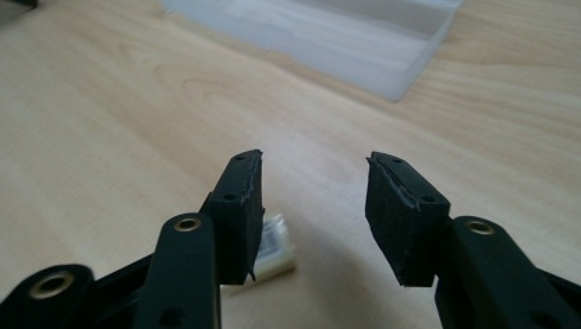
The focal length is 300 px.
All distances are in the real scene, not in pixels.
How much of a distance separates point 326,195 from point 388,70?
0.094 metres

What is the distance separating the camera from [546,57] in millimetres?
178

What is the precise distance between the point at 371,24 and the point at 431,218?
0.596ft

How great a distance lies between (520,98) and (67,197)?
246mm

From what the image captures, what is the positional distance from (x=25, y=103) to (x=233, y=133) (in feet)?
0.492

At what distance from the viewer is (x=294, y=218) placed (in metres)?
0.137

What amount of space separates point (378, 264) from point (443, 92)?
0.107 metres

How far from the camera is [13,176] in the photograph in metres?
0.166

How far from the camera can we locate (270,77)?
192 mm

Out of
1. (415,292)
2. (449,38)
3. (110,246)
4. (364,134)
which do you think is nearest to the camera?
(415,292)

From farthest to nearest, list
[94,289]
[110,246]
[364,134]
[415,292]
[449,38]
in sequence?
[449,38] → [364,134] → [110,246] → [415,292] → [94,289]

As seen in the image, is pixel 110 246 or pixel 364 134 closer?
pixel 110 246

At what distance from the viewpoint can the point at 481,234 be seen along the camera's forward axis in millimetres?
65

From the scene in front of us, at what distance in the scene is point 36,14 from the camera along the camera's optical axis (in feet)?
0.882

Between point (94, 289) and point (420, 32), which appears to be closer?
point (94, 289)

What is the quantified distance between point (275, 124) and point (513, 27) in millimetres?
171

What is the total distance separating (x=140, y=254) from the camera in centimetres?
13.4

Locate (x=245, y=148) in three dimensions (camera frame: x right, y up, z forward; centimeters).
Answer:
(-2.4, 0.9, 16.2)

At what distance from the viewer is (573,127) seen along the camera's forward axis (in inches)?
5.88

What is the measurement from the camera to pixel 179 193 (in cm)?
15.0

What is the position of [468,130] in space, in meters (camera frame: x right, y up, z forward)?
(0.091, 0.018, 0.154)

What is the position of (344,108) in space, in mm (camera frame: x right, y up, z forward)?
(31, 32, 171)

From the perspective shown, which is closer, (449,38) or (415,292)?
(415,292)
